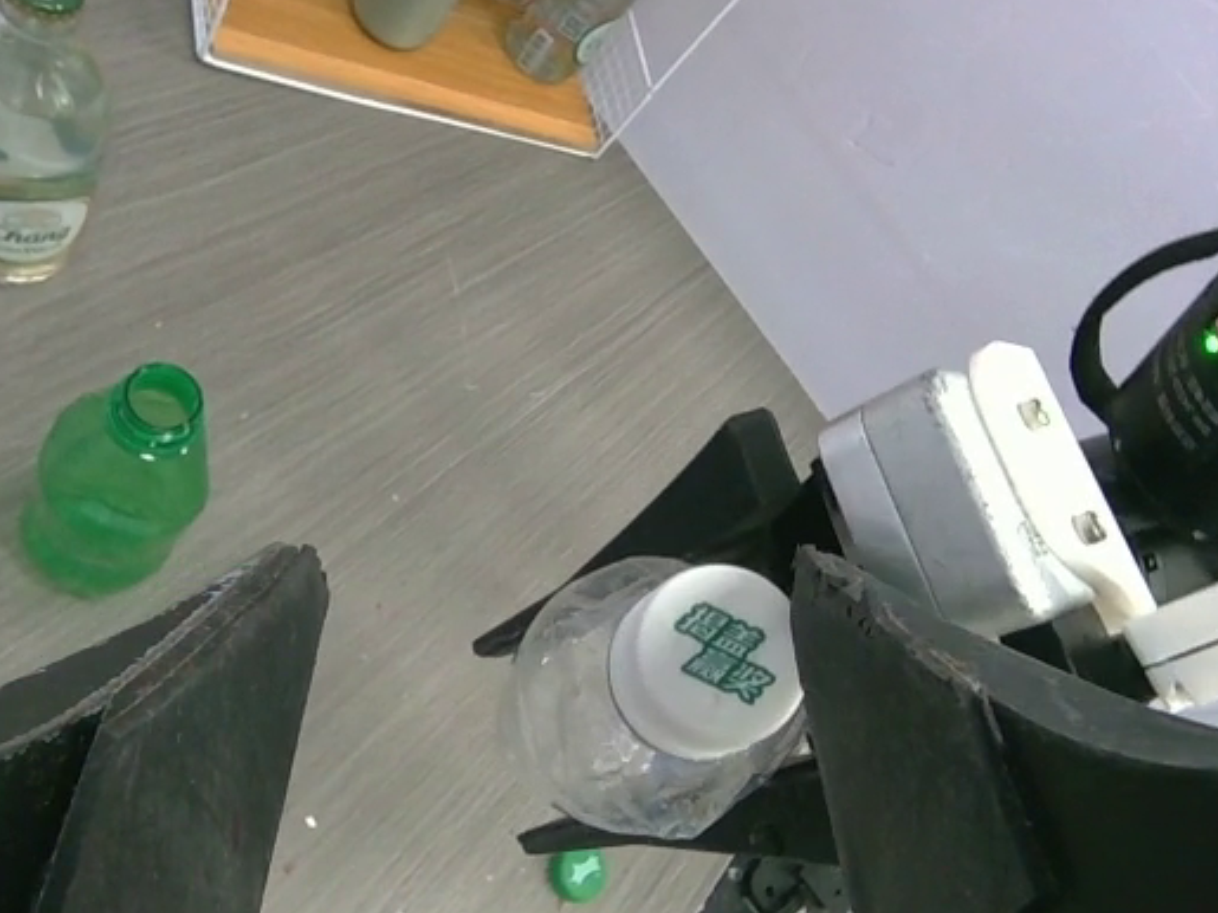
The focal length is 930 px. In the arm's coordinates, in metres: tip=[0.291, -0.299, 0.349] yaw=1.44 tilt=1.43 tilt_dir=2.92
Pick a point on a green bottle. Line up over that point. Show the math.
Green bottle: at (124, 467)
Going straight down, the gripper lands at: (155, 830)
Error right in the picture: about -0.054 m
Error up in the picture: about 0.097 m
Picture right, in the arm's axes = (cos(yaw), sin(yaw)) = (cos(1.44), sin(1.44)) = (0.130, 0.991)
Picture up, in the arm's axes = (-sin(yaw), cos(yaw)) = (-0.991, 0.130)
Move = error right * picture right + error up * picture up = -0.054 * (0.130, 0.991) + 0.097 * (-0.991, 0.130) = (-0.103, -0.041) m
New position = tip + move = (0.291, -0.299) + (-0.103, -0.041) = (0.188, -0.340) m
Distance to move = sqrt((-0.103)^2 + (-0.041)^2) = 0.111 m
Lined up before moving (within 0.02 m)? 0.111 >= 0.02, so no
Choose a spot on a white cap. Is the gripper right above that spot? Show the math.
White cap: at (705, 687)
Going straight down, the gripper lands at: (155, 830)
Error right in the picture: about 0.026 m
Error up in the picture: about -0.017 m (measured parallel to the ground, though from here the point appears above the landing spot)
Picture right, in the arm's axes = (cos(yaw), sin(yaw)) = (cos(1.44), sin(1.44)) = (0.130, 0.991)
Picture up, in the arm's axes = (-sin(yaw), cos(yaw)) = (-0.991, 0.130)
Move = error right * picture right + error up * picture up = 0.026 * (0.130, 0.991) + (-0.017) * (-0.991, 0.130) = (0.020, 0.024) m
New position = tip + move = (0.291, -0.299) + (0.020, 0.024) = (0.311, -0.275) m
Distance to move = sqrt(0.020^2 + 0.024^2) = 0.031 m
Lined up (within 0.02 m)? 0.031 >= 0.02, so no
